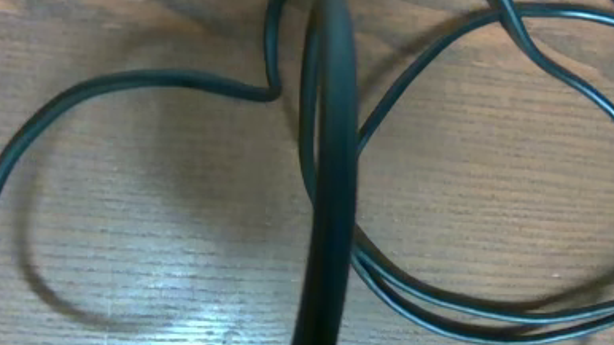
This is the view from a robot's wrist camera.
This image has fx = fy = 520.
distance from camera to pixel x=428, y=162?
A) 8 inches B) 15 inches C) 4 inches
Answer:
A
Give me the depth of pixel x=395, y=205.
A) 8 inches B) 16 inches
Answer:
A
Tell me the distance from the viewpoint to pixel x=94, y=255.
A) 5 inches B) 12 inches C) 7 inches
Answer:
C
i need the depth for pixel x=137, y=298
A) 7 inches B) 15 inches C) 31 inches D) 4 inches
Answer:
A
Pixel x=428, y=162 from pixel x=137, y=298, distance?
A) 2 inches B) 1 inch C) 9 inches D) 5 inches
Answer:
D
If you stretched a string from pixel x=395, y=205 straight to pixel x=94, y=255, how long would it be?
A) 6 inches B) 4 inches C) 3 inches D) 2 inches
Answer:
B
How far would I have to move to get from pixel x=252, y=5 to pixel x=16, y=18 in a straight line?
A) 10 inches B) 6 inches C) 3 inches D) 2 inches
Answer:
C
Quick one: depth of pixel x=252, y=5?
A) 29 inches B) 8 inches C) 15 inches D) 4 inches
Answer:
B
